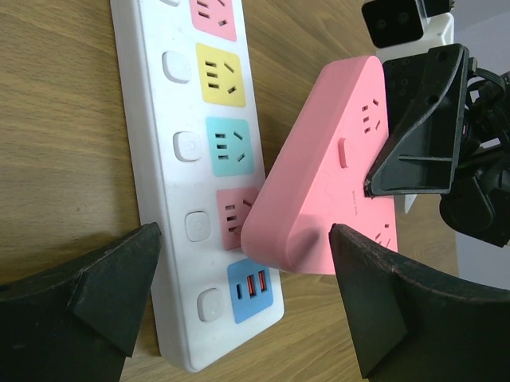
Q1. If a gradient fades the image to black at its top edge, which of the power strip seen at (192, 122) or the pink socket block seen at (211, 15) would be dimmed more?
A1. the pink socket block

Q2. In this frame rotated by 180 degrees, is the pink socket block seen at (211, 15) to the left or right of the pink adapter?
A2. right

Q3. If the pink adapter is dragged toward the pink socket block seen at (211, 15), which side of the pink adapter trails, right or left?
A3. right

